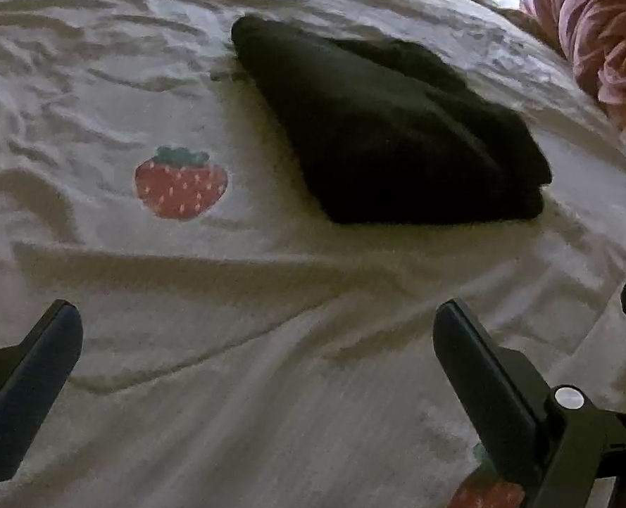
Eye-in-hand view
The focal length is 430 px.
Seen from the camera, point (198, 315) lies at a depth of 7.2in.
The bed sheet at (10, 134) has a depth from the camera of 9.1in.
The picture puts point (481, 123) at a depth of 11.7in.
